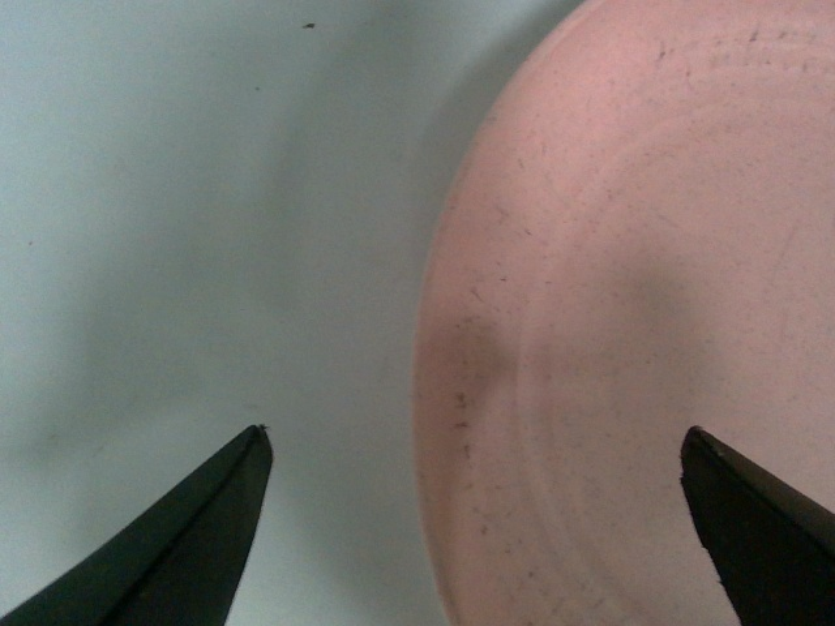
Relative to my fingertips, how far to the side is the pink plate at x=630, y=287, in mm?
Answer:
Estimate: 48 mm right.
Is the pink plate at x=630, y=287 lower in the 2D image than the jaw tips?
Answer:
No.
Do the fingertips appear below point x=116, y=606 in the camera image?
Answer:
No.
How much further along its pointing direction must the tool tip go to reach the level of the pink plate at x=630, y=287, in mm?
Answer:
Still 47 mm.
